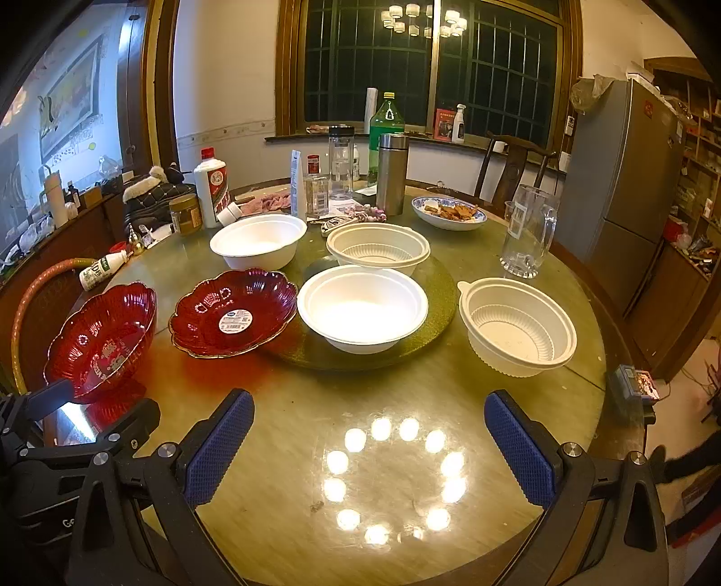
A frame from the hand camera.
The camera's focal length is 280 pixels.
For the log: distance between the point at (383, 354) and the point at (572, 140) in m? -> 1.97
For the log: distance between the point at (276, 448) and the point at (520, 135) in m? -> 2.16
For the log: distance between the point at (590, 203) and the point at (256, 174) in m? -> 2.07
which is deeper the point at (572, 140) or the point at (520, 135) -> point at (520, 135)
What is the depth value of the point at (590, 203) in m? -> 1.07
